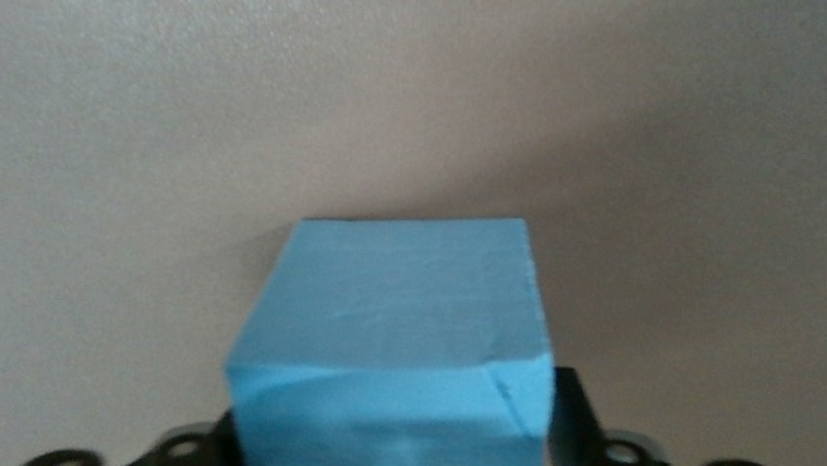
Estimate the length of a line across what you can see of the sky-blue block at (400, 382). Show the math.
Actual span: about 5.8 cm
Edges: (229, 382), (552, 382)
Span in the image = 552 - 229 = 323 px
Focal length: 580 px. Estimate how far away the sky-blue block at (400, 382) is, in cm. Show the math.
Distance = focal length * actual span / span in the image = 580 * 5.8 / 323 = 10.4 cm
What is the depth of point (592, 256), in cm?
15.6
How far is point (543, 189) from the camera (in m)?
0.149
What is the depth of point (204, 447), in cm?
11.2
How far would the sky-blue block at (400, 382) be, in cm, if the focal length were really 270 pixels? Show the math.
Distance = focal length * actual span / span in the image = 270 * 5.8 / 323 = 4.8 cm
